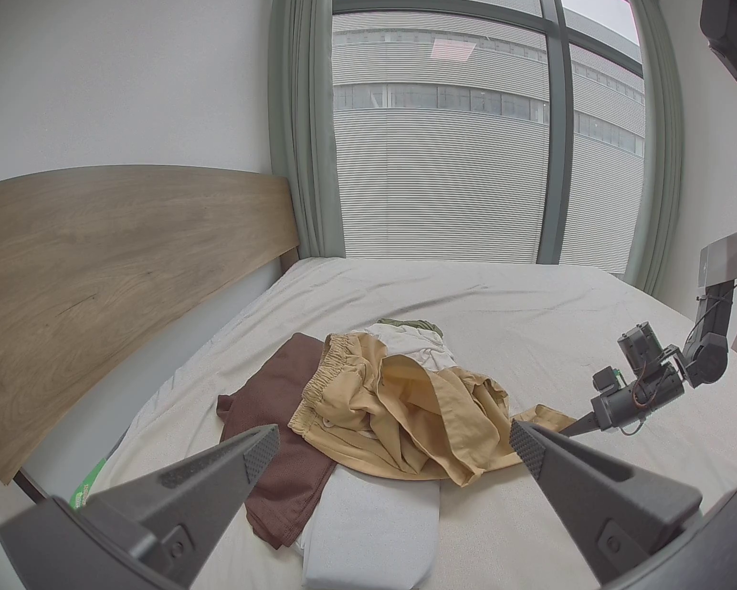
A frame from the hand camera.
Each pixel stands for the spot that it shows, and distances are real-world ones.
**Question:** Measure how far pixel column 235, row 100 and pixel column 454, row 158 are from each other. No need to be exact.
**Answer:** 118 cm

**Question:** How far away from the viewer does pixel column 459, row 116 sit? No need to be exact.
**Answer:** 122 cm

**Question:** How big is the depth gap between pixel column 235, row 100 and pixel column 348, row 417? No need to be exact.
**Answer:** 52 cm

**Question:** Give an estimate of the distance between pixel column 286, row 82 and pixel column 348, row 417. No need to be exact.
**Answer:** 155 cm

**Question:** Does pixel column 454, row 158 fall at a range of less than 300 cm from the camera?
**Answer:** Yes

